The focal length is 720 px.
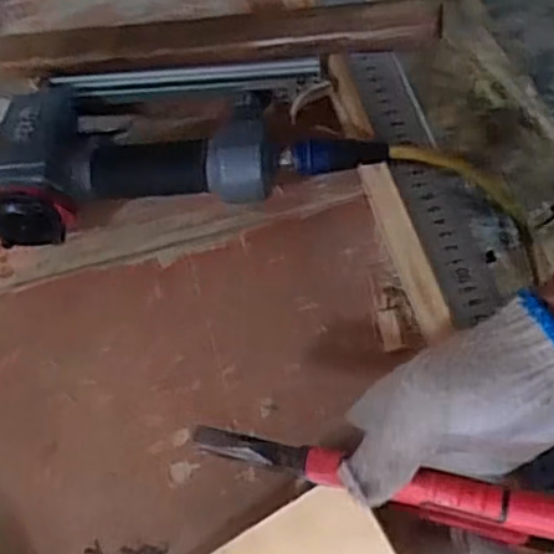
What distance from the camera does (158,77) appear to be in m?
0.54

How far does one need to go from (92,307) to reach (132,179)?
0.09 metres

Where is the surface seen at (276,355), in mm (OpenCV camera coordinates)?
(0, 54, 496)

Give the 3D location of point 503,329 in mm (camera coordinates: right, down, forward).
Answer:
(106, 25, 336)

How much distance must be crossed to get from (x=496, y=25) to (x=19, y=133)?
1.33 m

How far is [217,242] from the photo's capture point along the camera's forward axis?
1.736ft

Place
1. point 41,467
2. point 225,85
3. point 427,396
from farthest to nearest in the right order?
1. point 225,85
2. point 41,467
3. point 427,396

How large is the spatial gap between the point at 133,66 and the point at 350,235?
0.20 m

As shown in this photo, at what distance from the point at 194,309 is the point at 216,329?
0.070 feet

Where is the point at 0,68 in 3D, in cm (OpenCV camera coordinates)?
(-20.6, -15.5, 54.2)

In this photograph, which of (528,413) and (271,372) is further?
(271,372)

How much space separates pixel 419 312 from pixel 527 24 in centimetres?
130.2

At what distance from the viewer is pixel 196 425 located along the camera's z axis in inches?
18.70

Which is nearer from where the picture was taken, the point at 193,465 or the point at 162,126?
the point at 193,465

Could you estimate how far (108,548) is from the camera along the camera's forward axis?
0.44 metres

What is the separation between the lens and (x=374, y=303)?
1.682ft

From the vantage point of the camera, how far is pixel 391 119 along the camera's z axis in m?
0.52

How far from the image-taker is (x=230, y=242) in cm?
53.0

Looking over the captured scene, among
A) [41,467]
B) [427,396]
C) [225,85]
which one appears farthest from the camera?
[225,85]

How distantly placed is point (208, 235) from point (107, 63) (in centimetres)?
14.5

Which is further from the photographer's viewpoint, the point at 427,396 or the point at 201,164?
the point at 201,164

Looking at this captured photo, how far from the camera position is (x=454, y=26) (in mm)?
1484

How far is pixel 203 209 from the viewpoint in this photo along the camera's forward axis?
0.54 metres
